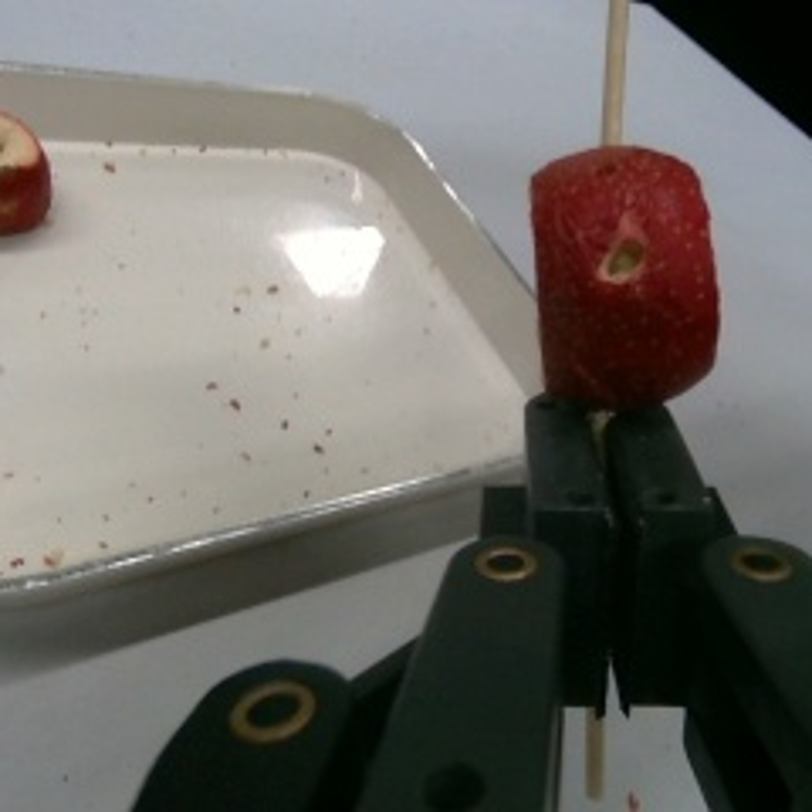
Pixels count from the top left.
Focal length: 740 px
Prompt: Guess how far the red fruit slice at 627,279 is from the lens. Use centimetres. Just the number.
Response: 8.3

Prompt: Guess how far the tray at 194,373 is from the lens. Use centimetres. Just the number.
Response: 16.0

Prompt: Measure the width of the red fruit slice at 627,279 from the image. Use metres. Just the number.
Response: 0.021

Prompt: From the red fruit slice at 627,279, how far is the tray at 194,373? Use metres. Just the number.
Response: 0.113

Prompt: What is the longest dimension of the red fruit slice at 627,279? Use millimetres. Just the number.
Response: 32

